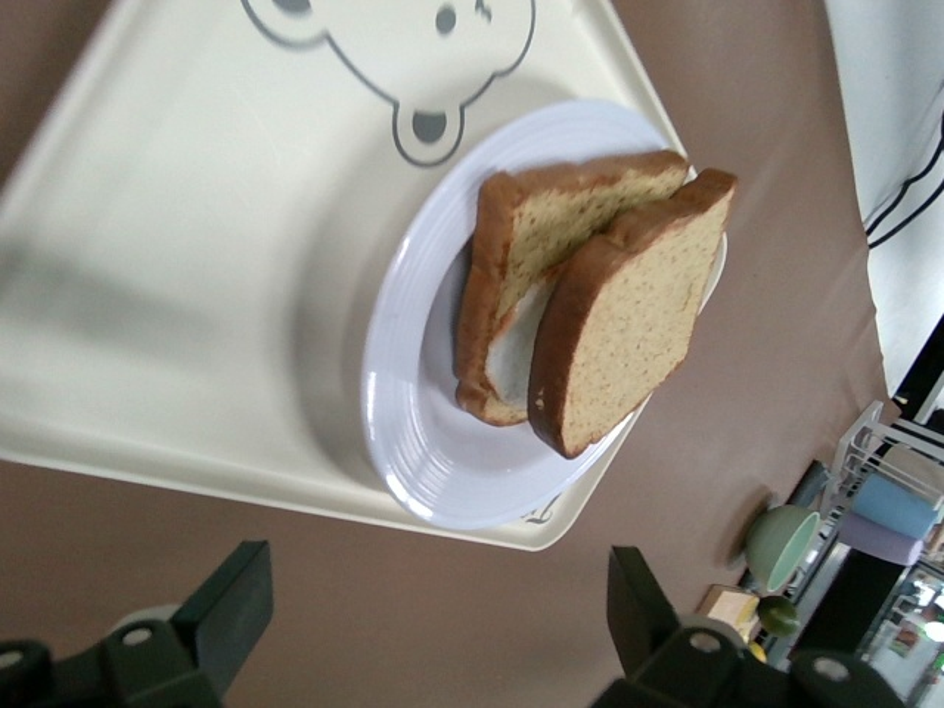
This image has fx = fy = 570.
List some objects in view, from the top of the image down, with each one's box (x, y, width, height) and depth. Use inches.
1. white tray: [0, 0, 681, 550]; 7.6 in
2. white plate: [361, 100, 307, 430]; 12.2 in
3. bread slice: [456, 150, 233, 275]; 9.0 in
4. bread slice: [528, 170, 208, 289]; 10.1 in
5. white wire dish rack: [822, 401, 122, 117]; 41.5 in
6. green bowl: [746, 504, 74, 89]; 31.5 in

